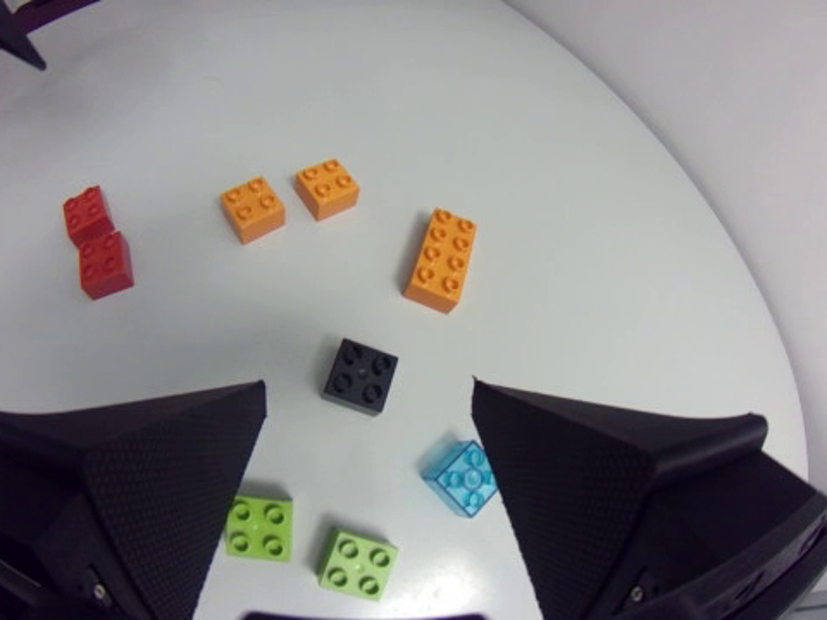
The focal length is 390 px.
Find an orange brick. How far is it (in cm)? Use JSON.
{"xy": [436, 276], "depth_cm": 22.9}
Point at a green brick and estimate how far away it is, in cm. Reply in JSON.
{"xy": [357, 565], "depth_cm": 15.3}
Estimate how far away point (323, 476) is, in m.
0.188
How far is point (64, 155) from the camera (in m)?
0.241
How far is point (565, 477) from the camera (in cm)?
6.6
